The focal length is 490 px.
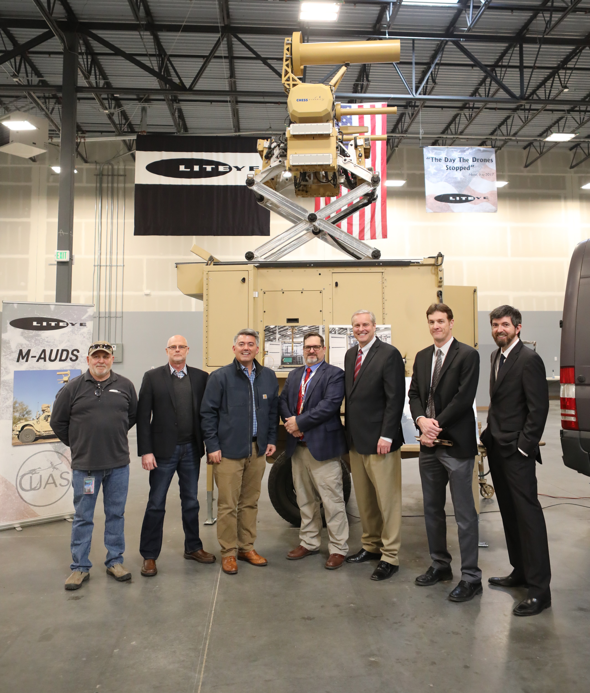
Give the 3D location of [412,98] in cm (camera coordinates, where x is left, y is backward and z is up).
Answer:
(-241, -1010, 510)

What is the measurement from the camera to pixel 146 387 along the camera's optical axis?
374 cm

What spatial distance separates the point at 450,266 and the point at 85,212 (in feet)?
35.8

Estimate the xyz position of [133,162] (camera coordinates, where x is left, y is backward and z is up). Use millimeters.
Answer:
(4729, -14406, 5376)

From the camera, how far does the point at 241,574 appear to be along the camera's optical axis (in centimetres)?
363

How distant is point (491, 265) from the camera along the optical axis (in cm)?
1505

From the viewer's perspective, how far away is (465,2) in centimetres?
920

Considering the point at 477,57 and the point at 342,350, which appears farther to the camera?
the point at 477,57

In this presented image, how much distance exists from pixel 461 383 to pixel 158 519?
2421mm

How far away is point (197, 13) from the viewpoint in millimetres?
9578

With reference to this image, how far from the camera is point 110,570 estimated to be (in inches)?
140

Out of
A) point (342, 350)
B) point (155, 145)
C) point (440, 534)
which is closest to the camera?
point (440, 534)

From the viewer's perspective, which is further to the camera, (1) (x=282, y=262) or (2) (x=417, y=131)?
(2) (x=417, y=131)

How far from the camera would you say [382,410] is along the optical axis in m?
3.67

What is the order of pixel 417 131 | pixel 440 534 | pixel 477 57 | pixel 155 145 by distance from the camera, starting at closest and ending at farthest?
pixel 440 534 → pixel 155 145 → pixel 477 57 → pixel 417 131

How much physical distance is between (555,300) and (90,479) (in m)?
15.3

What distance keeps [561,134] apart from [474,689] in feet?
40.0

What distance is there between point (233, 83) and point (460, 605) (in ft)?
38.6

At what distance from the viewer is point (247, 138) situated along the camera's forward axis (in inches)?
363

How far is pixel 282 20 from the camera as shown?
976 centimetres

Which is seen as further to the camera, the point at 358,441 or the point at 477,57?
the point at 477,57

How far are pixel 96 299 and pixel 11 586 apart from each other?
11.6 meters

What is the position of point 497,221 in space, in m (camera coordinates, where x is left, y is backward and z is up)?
(-6.22, -15.12, 3.85)
